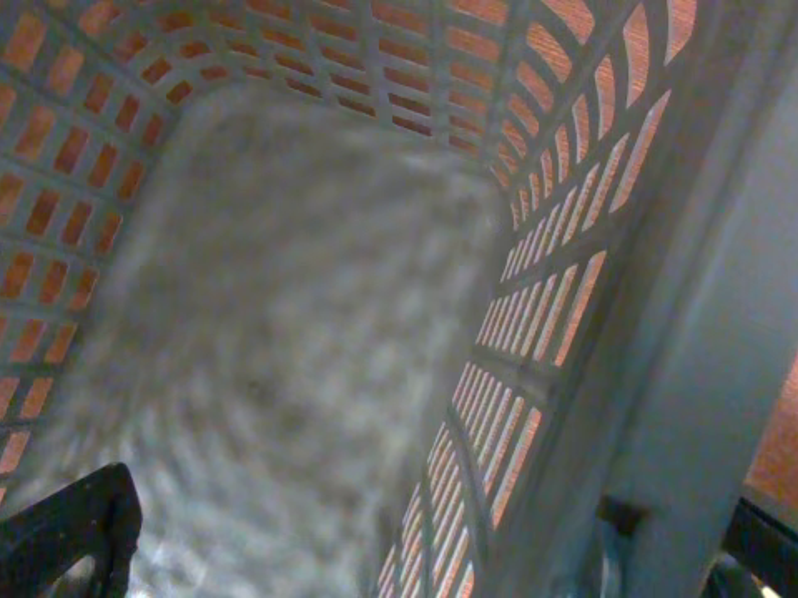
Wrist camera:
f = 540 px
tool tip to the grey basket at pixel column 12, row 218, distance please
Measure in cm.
27
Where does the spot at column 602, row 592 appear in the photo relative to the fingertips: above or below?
below
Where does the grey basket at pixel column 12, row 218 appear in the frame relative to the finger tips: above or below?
above
